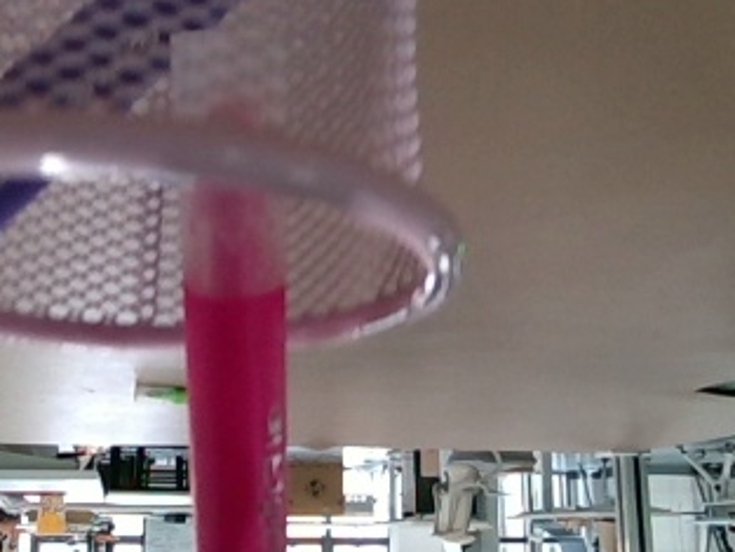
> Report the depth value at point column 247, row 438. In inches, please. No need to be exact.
Relative to the camera, point column 247, row 438 sits at a depth of 5in.
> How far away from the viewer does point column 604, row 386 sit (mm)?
The range from the camera to point column 604, row 386 is 796mm.
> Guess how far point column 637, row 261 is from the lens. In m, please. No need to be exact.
From the lens, point column 637, row 261 is about 0.45m away.
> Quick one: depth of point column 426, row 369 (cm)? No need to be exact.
The camera is separated from point column 426, row 369 by 71cm.
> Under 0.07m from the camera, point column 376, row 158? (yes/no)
no
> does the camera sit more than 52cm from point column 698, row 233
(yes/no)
no
